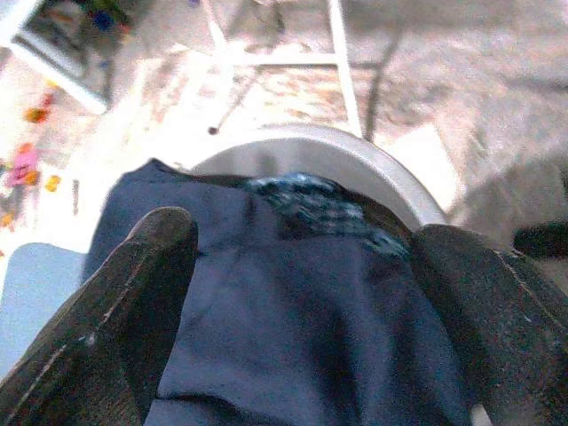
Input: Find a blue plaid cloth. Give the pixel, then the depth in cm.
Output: column 310, row 201, 31.9 centimetres
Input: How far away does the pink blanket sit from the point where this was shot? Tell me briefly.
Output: There isn't a pink blanket in this view.
